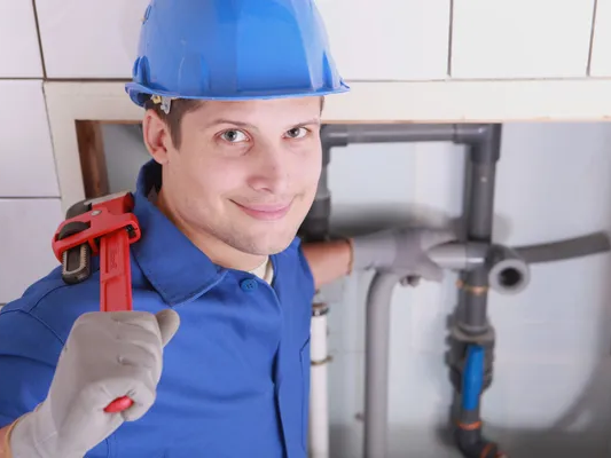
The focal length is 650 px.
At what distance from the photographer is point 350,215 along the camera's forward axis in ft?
4.59

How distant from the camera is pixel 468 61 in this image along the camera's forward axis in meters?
0.99

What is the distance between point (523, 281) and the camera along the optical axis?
1.30 meters

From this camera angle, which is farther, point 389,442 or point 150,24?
point 389,442

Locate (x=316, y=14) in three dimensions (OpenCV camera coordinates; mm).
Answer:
(14, -271, 813)

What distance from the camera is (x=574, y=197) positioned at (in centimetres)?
137

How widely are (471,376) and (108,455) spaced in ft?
2.83

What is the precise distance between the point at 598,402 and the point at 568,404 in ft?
0.24

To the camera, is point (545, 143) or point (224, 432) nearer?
point (224, 432)

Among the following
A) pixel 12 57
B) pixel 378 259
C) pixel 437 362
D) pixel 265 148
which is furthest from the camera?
pixel 437 362

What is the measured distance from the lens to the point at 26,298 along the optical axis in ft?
2.54

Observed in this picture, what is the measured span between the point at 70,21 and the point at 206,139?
1.24 feet

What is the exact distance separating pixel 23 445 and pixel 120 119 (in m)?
0.59

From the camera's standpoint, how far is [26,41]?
1.00 m

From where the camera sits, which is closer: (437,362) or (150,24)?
(150,24)

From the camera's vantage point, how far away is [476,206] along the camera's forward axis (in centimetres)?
131

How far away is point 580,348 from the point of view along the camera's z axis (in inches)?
58.7

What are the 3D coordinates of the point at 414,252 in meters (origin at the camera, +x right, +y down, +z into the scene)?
(0.22, 0.05, 1.29)

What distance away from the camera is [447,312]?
148 cm

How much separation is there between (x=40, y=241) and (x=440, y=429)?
1032mm

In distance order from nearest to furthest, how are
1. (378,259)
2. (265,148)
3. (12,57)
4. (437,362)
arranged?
(265,148) → (12,57) → (378,259) → (437,362)

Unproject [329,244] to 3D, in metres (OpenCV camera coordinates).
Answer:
(0.05, 0.03, 1.27)

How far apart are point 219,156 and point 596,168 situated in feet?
2.98
